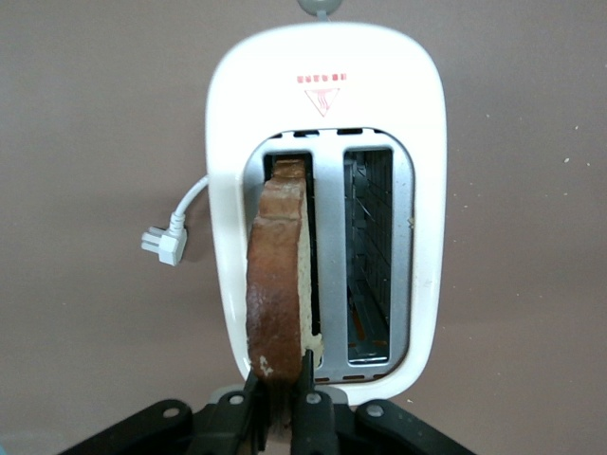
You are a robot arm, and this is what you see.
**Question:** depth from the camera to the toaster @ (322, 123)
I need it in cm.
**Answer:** 18.1 cm

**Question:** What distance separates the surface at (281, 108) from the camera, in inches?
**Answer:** 7.0 in

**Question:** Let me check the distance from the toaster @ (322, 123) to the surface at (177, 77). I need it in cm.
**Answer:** 20.3 cm

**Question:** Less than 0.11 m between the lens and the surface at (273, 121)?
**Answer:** no

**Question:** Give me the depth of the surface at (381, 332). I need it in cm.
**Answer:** 22.6 cm

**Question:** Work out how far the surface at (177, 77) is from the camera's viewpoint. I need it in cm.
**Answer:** 32.2 cm

